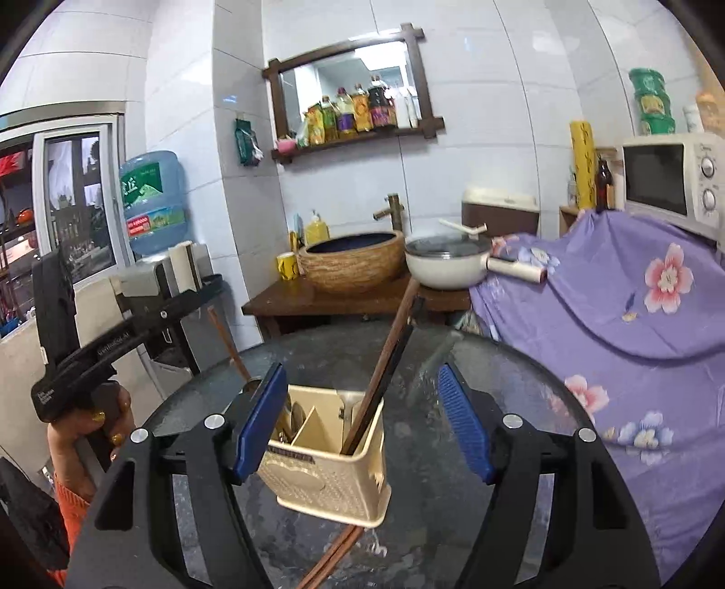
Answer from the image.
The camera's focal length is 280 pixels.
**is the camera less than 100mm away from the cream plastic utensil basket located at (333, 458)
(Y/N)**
N

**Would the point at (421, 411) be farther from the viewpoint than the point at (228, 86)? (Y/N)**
N

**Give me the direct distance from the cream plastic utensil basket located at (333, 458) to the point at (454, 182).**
1145mm

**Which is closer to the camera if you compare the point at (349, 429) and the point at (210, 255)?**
the point at (349, 429)

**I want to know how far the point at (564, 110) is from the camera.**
787mm

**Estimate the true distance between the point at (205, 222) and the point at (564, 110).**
1625mm

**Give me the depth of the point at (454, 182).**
1069mm

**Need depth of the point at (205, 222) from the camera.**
961mm

